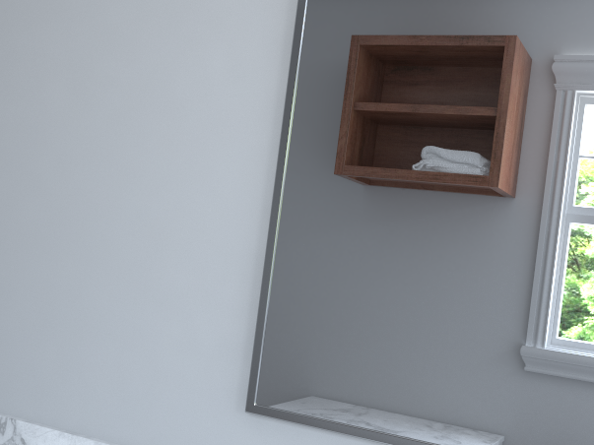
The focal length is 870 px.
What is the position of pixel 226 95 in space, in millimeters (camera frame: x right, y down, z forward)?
(-125, -223, 1537)

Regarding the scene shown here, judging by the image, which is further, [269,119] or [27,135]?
[27,135]

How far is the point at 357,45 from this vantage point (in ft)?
4.65

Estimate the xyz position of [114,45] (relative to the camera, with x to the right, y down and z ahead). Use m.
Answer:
(-0.35, -0.34, 1.64)

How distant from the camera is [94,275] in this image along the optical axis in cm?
162

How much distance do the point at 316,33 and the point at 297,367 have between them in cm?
55

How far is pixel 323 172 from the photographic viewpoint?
1.42 meters

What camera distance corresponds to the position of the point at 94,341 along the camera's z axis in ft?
5.26

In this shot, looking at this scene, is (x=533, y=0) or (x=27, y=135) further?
(x=27, y=135)

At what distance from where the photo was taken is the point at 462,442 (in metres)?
1.30

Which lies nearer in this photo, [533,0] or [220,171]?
[533,0]

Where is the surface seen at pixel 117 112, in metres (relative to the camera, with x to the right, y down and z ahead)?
(-0.34, -0.21, 1.63)

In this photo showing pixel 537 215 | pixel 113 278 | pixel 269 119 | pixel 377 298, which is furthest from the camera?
pixel 113 278

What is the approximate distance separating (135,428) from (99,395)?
0.32 ft

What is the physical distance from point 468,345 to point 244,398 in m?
0.40

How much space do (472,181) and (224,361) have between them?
517 mm

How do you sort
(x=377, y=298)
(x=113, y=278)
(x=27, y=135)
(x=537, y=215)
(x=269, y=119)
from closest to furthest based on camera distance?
(x=537, y=215), (x=377, y=298), (x=269, y=119), (x=113, y=278), (x=27, y=135)

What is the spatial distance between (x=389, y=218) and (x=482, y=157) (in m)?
0.17

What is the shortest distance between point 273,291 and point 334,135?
274 mm

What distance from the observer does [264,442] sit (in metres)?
1.45

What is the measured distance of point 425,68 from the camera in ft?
4.50

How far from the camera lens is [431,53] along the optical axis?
1.37 meters

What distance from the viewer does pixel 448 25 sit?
1.36 meters
